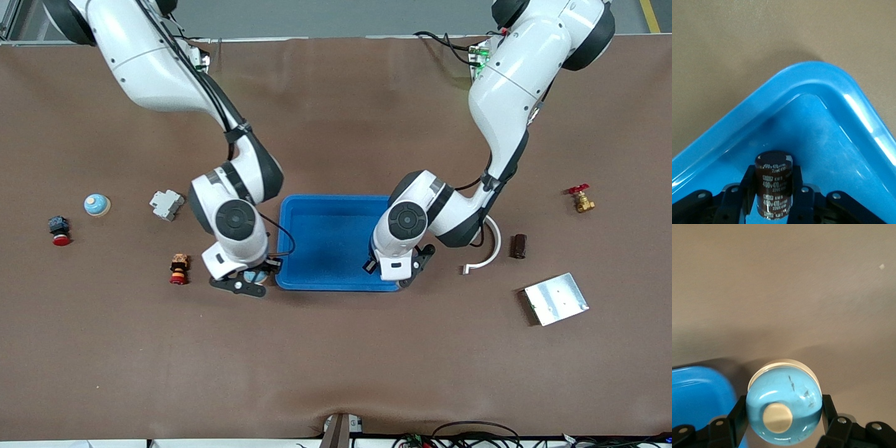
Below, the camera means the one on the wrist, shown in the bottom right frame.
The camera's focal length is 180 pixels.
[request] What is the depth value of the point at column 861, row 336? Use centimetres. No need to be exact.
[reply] 21
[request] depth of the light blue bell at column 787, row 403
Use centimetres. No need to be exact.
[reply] 12
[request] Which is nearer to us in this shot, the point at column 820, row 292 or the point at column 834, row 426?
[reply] point at column 834, row 426
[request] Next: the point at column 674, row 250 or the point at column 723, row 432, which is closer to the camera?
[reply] point at column 723, row 432
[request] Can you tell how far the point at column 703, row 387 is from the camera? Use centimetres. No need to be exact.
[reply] 21
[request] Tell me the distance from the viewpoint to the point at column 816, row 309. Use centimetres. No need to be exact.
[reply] 21
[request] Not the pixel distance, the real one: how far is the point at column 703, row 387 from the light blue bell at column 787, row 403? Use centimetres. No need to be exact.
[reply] 13
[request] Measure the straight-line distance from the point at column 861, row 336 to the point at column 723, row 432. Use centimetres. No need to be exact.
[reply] 18
